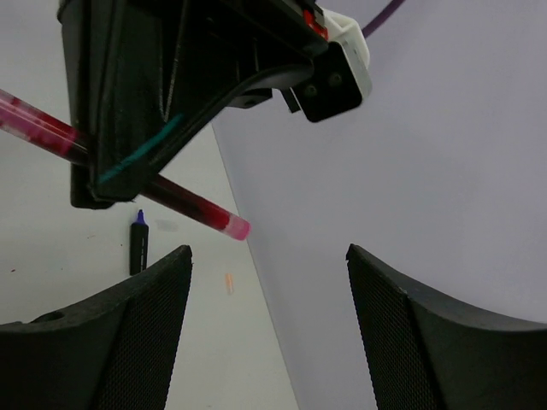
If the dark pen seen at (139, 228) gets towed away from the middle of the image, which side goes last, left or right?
Right.
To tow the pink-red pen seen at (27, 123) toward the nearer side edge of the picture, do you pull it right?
No.
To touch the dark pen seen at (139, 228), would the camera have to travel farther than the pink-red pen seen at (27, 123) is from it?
Yes.
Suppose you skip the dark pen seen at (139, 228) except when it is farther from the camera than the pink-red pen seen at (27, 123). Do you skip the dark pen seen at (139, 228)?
No.
